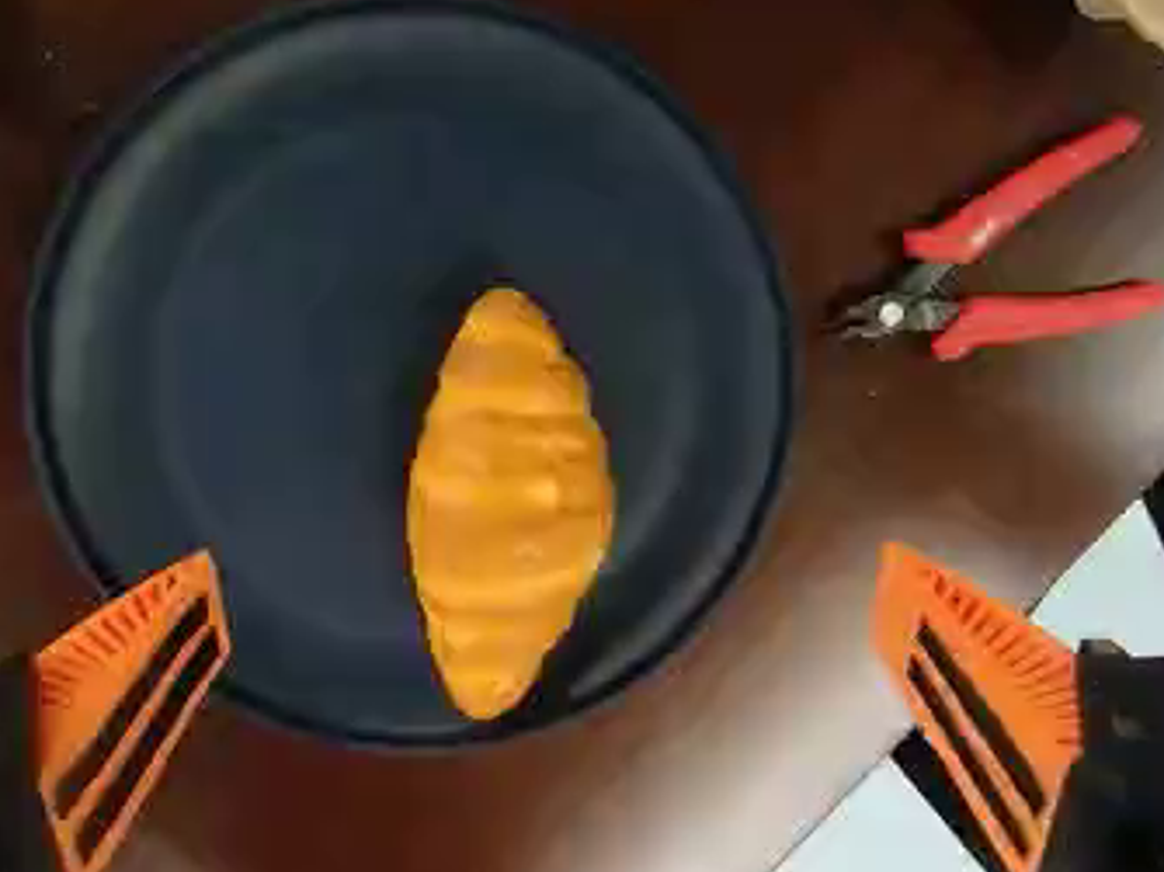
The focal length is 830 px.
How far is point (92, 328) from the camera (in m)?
0.28
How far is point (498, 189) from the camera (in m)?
0.29
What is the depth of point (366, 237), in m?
0.29
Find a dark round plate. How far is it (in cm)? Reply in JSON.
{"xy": [272, 251], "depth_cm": 28.9}
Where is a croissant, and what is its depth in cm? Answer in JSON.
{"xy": [509, 488], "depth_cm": 25.8}
